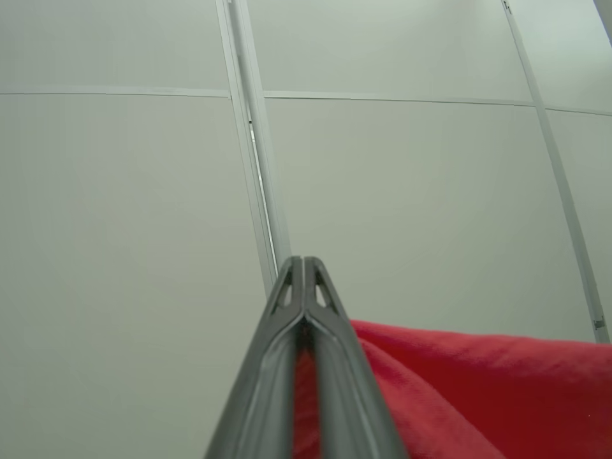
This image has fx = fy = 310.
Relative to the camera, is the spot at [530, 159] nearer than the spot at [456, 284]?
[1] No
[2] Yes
[1] No
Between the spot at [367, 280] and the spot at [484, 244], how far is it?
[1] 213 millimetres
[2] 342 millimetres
[2] 342 millimetres
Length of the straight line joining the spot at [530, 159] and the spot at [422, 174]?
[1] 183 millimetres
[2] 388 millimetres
[2] 388 millimetres
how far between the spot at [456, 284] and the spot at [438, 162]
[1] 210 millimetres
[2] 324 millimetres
[2] 324 millimetres
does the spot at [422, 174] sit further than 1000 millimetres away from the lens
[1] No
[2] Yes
[1] No
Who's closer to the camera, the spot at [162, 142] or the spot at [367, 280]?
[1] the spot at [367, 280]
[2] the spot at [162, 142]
[2] the spot at [162, 142]
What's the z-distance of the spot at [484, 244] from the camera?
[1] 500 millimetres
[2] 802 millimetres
[2] 802 millimetres
